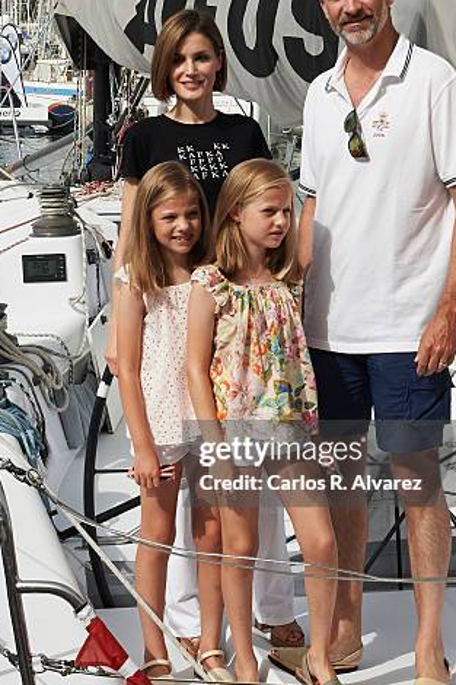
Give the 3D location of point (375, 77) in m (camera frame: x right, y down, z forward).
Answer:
(0.30, -0.54, 2.70)

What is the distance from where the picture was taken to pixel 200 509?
2.88 meters

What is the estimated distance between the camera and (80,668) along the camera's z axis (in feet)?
7.58

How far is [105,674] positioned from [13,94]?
25.5 metres

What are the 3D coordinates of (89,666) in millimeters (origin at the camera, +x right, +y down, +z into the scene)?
(-245, 574, 2347)

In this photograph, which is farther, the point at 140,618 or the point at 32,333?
the point at 32,333

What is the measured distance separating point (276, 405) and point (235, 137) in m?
0.68

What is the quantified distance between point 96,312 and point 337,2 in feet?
8.86

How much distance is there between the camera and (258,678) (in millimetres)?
2888

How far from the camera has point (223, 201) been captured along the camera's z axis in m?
2.73

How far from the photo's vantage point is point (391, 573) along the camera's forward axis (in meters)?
3.30

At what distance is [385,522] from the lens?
3.15 meters

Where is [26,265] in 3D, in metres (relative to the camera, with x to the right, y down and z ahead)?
(-0.80, -0.30, 5.25)

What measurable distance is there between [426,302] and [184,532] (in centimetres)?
84

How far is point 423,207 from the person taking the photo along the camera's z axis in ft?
8.84

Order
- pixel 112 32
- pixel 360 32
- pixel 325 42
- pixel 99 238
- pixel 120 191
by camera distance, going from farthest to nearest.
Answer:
pixel 120 191, pixel 99 238, pixel 112 32, pixel 325 42, pixel 360 32

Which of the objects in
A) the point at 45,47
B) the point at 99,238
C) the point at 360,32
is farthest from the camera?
the point at 45,47

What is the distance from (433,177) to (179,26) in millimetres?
683

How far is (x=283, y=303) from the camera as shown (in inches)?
107

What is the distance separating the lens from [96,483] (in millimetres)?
4167

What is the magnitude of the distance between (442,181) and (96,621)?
1114 millimetres

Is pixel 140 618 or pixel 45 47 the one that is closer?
pixel 140 618
